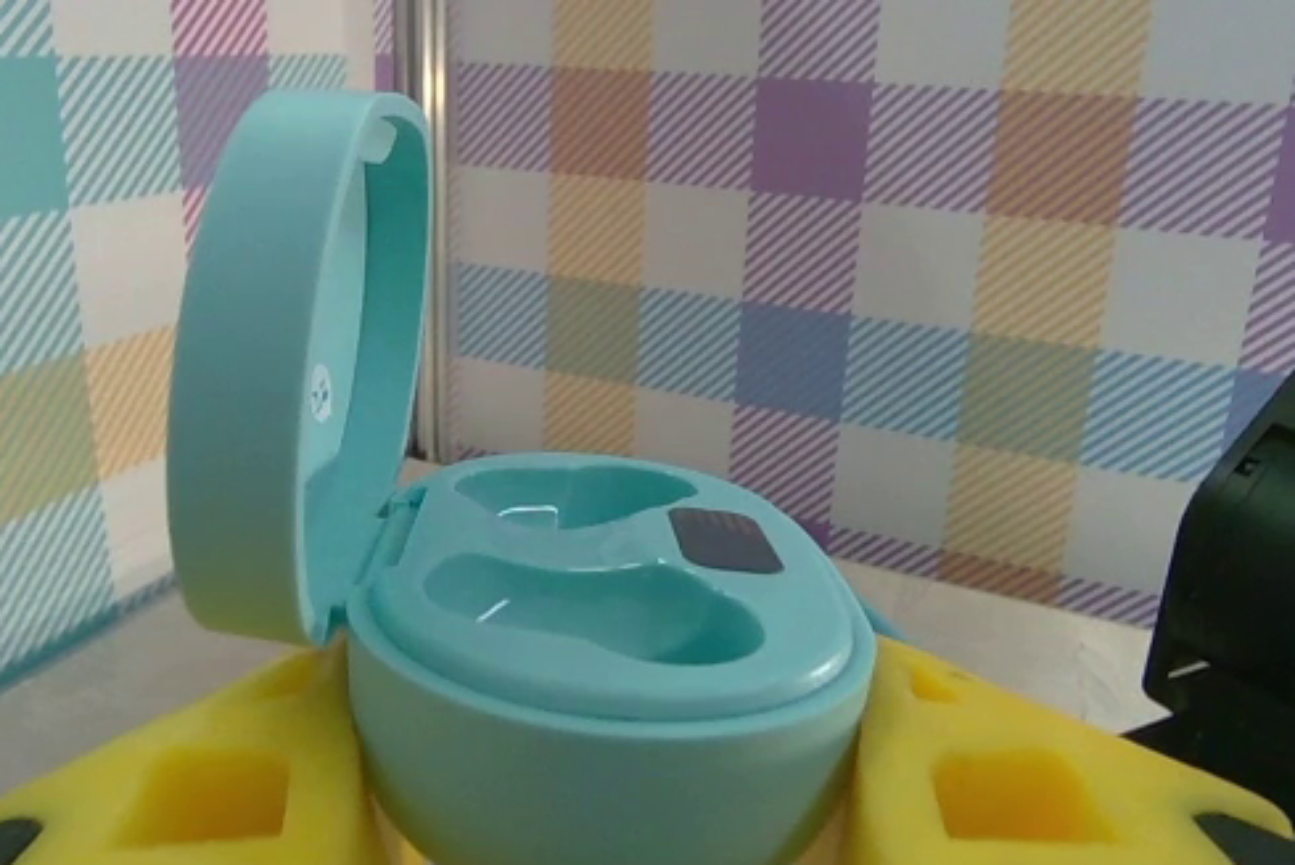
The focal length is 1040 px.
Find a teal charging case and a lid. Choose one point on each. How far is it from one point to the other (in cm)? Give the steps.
Teal charging case: at (667, 741), depth ~ 6.6 cm
Lid: at (310, 257), depth ~ 7.5 cm
Offset in the image plane ~ 4.0 cm
Depth offset = 7.5 - 6.6 = 0.9 cm
Distance = sqrt(offset in the image plane**2 + depth offset**2) = sqrt(4.0**2 + 0.9**2) = 4.1 cm
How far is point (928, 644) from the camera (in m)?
0.652
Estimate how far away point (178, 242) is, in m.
0.695
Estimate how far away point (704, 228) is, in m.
0.838
